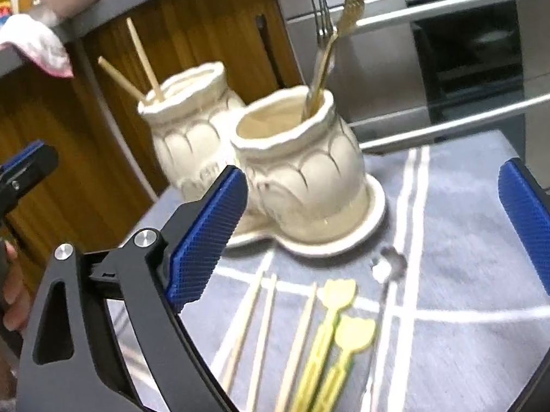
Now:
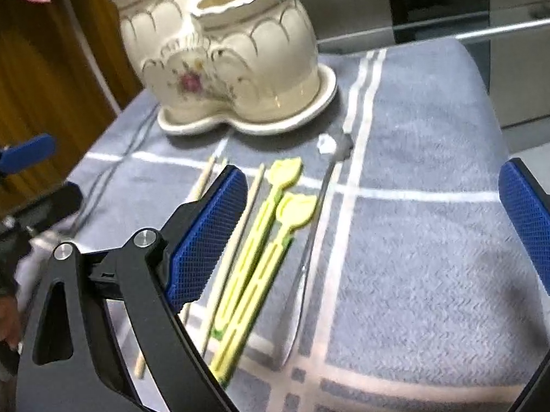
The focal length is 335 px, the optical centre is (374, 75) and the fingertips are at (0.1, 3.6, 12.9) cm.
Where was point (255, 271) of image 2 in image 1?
[320, 394]
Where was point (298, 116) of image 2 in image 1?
[349, 237]
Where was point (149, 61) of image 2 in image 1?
[188, 182]
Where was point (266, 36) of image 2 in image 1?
[315, 170]
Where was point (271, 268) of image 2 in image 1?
[336, 391]
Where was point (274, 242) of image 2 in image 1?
[336, 366]
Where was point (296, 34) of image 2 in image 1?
[345, 163]
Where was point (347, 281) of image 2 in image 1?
[411, 400]
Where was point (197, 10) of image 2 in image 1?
[237, 138]
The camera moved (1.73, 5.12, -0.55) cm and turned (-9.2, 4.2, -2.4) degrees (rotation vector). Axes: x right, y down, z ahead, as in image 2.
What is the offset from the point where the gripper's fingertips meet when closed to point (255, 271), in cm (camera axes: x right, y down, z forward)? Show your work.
Match in image 1: (320, 394)
Lens distortion: large, but it mostly cancels out here
Corrected for the turn = (320, 394) rotated by (9.2, -4.2, 2.4) degrees = (292, 305)
Parallax in x = 292 - 255 = 37 px
Pixels from centre = 292 - 374 = -82 px
Depth = (focal length * move right - pixels from centre * move ahead) / parallax = (335 * 1.73 - (-82) * (-0.55)) / 37 = (579.55 - 45.1) / 37 = 534.45 / 37 = 14.4 cm
Right of the camera ~ -6.2 cm
Down from the camera ~ 10.1 cm
Offset = (right, down, depth) - fingertips = (-6.2, 10.1, 14.4) - (0.1, 3.6, 12.9) = (-6.3, 6.5, 1.5) cm
Between the fingers? no
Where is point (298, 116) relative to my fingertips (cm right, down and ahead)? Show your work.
Match in image 1: (349, 237)
Lens distortion: too large to triangulate
Depth by eye ~ 24.8 cm
Right of the camera ~ -5.8 cm
Down from the camera ~ 3.1 cm
Offset = (right, down, depth) - fingertips = (-5.8, 3.1, 24.8) - (0.1, 3.6, 12.9) = (-5.9, -0.5, 11.9) cm
Between the fingers? no
